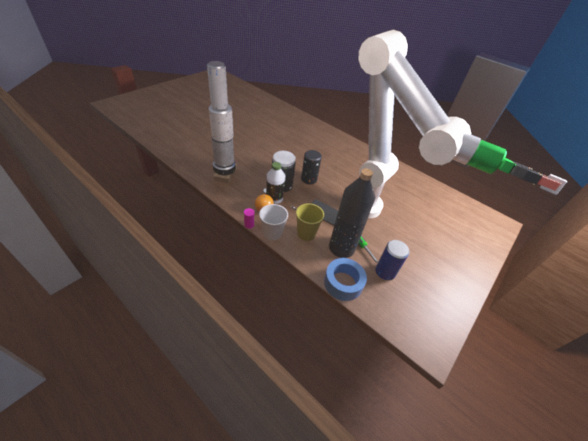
Please report the distance between the lens and the point at (103, 174). Roughly is fine. Say it as you would aloud. Two hundred thirty centimetres
I need to know: is the can at (217, 84) over 180 centimetres from the camera? Reply YES or NO. NO
How far is the point at (73, 393) from me, looking through this camera? Roughly is fine. Say it as you would aloud. One hundred thirty-four centimetres
What distance separates the point at (331, 212) from the camera? Roughly is fine. Say it as you would aloud. One hundred eleven centimetres
For this image, determine the depth of the point at (217, 174). Roughly is fine. Say it as you would aloud. One hundred seventeen centimetres
Tell me how far into the scene the point at (72, 289) sits, measured from the camera. Roughly is fine. Say it as you would aloud. One hundred sixty-six centimetres
For this image, determine the depth of the point at (237, 136). Roughly is fine. Say it as you would aloud. One hundred forty-one centimetres
